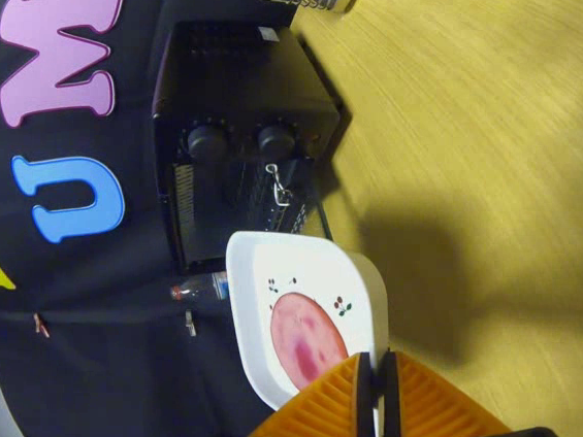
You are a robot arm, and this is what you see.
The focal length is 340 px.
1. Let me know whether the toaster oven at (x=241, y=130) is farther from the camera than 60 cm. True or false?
false
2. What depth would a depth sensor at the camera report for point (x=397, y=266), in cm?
31
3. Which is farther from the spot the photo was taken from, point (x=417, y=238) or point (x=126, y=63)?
point (x=126, y=63)
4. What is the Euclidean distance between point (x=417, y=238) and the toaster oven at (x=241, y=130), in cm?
19
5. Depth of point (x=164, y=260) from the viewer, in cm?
106
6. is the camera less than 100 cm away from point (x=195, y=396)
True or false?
true
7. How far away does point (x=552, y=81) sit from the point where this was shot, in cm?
13
